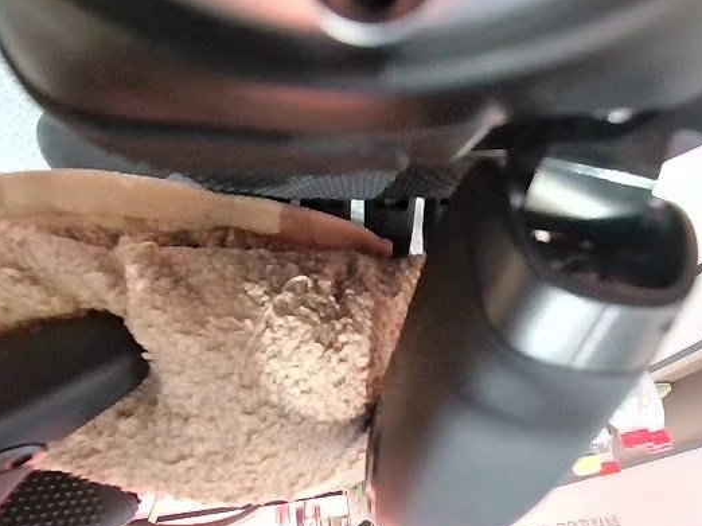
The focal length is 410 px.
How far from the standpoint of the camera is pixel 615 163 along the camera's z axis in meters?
0.055

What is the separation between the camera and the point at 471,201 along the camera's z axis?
0.204 feet

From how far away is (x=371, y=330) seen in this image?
84 mm

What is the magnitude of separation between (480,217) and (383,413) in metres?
0.045

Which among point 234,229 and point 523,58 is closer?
point 523,58

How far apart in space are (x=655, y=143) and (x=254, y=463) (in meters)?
0.091

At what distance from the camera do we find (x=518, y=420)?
2.52 inches

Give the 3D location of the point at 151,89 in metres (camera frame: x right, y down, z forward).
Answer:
(-0.024, -0.021, 0.053)

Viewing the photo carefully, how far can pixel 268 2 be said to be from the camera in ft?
0.158

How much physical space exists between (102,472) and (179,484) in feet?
0.050

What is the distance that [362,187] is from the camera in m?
0.079

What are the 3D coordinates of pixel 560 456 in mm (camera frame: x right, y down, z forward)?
(37, 34, 68)

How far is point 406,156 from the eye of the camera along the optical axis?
0.064 meters

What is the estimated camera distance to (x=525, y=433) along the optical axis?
65mm

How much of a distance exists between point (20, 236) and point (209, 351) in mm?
43

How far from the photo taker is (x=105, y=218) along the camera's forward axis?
88 mm

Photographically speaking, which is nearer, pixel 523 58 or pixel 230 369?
pixel 523 58

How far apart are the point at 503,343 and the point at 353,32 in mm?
45

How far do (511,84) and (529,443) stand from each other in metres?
0.055

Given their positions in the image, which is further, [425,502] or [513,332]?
[425,502]

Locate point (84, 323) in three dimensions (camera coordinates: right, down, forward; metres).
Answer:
(-0.052, 0.012, 0.081)
